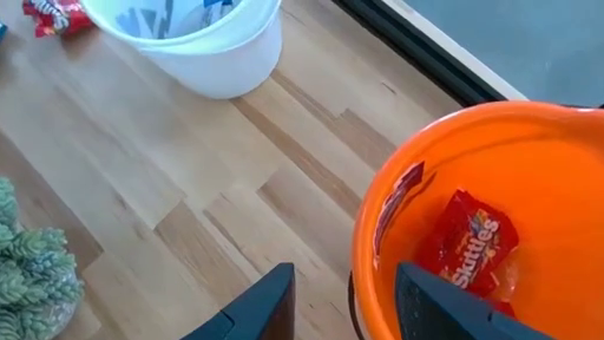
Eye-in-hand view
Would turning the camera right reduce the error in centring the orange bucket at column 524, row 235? Yes
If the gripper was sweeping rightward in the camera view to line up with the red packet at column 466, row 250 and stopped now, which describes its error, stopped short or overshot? Stopped short
